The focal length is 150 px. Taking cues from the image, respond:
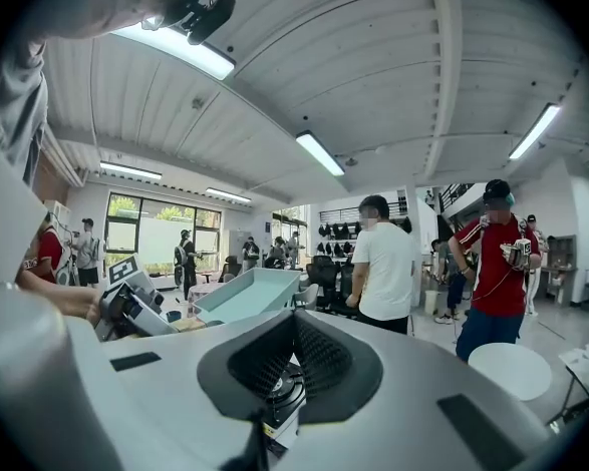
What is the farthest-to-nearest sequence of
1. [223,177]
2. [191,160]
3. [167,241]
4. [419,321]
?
[167,241], [223,177], [191,160], [419,321]

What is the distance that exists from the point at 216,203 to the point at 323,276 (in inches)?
171.32

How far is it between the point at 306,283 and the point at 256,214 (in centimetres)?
373.1

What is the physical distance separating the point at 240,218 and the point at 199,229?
1.529m

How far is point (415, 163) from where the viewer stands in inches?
95.28

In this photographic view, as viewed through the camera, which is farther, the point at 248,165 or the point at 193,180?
the point at 193,180

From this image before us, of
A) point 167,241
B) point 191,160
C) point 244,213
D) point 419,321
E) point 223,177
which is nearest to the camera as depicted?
point 419,321

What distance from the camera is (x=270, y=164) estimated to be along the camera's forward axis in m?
2.857

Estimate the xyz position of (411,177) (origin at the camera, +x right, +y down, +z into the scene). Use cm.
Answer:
(267.2, -132.0, 284.0)

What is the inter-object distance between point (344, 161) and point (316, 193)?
1805 millimetres

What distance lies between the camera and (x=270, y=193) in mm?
4175

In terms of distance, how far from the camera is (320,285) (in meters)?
2.328

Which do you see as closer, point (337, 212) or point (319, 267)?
point (319, 267)

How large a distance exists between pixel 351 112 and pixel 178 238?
5.314 meters

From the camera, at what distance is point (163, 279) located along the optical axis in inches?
134.57

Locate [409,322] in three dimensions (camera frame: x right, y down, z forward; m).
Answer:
(1.952, 1.461, 1.989)

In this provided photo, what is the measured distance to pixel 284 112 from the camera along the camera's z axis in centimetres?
160.2

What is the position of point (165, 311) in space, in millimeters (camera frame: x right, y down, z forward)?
(-2623, 1533, 2318)

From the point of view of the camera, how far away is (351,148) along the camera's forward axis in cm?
228.0

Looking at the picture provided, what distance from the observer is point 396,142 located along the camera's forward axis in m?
1.900

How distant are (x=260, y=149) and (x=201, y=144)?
1002 millimetres

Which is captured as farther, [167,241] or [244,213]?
[244,213]

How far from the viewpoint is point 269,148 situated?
92.15 inches
